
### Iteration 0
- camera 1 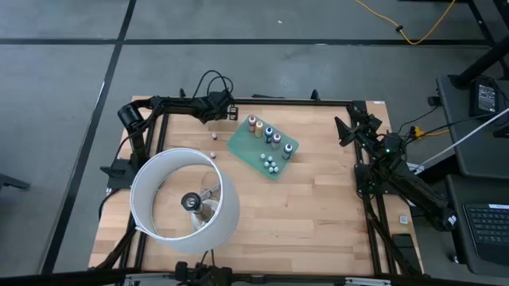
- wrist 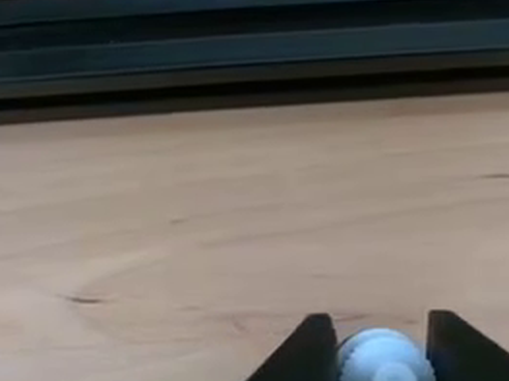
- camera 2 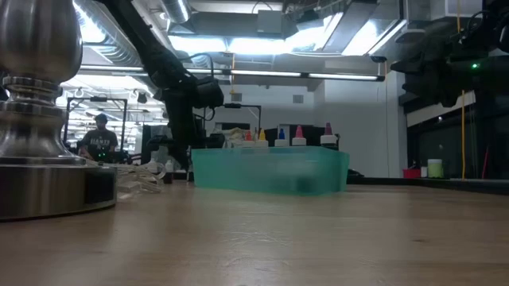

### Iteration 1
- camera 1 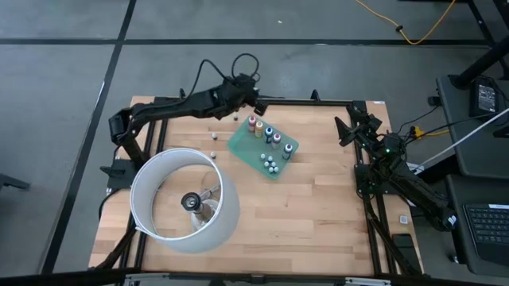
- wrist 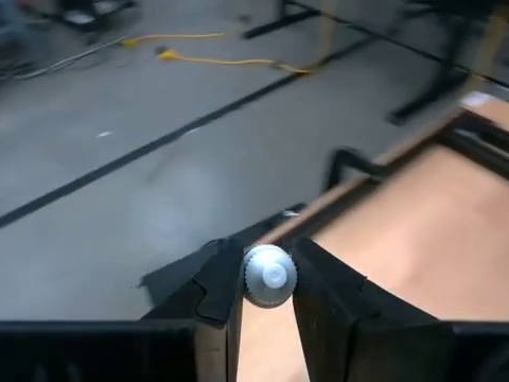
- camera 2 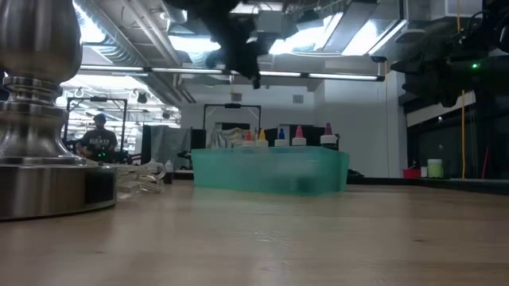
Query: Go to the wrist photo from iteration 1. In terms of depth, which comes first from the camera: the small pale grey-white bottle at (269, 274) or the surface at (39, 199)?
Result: The small pale grey-white bottle at (269, 274).
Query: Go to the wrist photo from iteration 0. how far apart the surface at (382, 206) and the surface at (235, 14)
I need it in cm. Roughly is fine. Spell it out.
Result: Five centimetres.
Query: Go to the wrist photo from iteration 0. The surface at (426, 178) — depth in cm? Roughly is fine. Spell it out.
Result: Fourteen centimetres.
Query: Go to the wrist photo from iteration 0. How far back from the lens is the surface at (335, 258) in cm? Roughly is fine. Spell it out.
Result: Fourteen centimetres.
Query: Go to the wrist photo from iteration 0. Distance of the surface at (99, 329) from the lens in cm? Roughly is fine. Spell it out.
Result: Thirteen centimetres.
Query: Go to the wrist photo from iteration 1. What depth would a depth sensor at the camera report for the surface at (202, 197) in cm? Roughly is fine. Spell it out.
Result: One hundred forty-eight centimetres.
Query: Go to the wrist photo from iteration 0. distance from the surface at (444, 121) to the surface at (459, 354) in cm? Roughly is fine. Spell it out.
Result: Seven centimetres.
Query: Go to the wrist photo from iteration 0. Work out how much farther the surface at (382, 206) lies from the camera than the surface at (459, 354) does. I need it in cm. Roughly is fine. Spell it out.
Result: Six centimetres.
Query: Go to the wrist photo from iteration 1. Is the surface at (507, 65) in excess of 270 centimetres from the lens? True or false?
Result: False.
